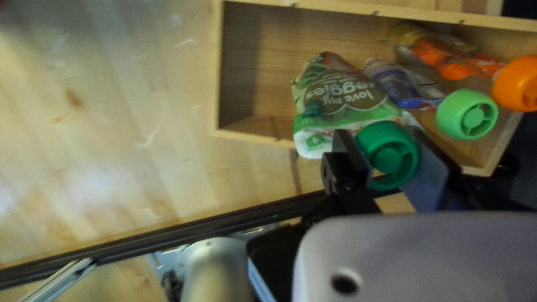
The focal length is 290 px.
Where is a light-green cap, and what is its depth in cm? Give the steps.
Location: (467, 114)
Endpoints: (457, 139), (476, 91)
Apparent size = √((476 − 457)² + (139 − 91)²) = 52 px
Real size ≈ 3.2 cm
Distance = focal length × real size / apparent size = 290 × 3.2 / 52 = 17.8 cm
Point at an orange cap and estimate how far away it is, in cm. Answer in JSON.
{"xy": [517, 84], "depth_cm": 18.2}
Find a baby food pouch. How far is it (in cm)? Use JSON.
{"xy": [341, 103], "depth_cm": 19.1}
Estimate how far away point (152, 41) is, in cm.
29.5
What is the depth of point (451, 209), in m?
0.12
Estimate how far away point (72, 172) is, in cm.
35.4
